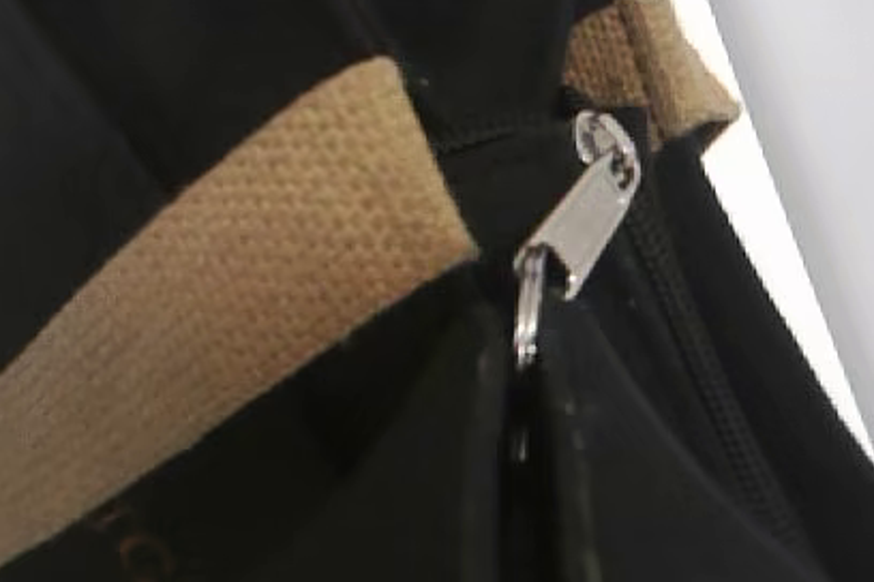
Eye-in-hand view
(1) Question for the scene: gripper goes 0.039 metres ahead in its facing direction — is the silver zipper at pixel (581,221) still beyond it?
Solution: no
